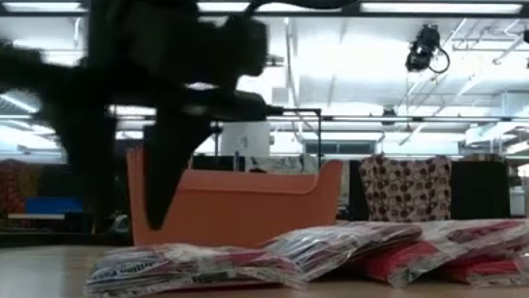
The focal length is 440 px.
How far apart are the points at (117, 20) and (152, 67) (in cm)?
4.0
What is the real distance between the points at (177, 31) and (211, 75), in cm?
2.7
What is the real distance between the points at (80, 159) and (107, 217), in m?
0.04
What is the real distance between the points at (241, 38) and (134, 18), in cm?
5.5
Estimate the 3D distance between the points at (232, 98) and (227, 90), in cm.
6.4
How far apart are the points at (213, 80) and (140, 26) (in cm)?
4.4
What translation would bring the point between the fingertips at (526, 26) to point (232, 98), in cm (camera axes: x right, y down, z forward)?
-26.1, 9.2, -12.7
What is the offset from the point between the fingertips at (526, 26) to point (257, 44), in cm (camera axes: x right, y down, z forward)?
-23.9, 7.3, -18.4
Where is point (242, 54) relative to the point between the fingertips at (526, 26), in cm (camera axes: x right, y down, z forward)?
-24.6, 8.2, -19.2
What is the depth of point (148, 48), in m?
0.21
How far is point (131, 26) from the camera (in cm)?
22.2
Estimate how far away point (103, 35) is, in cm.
23.4
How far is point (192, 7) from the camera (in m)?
0.26
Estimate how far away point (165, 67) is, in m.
0.21
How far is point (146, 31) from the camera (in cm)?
21.4
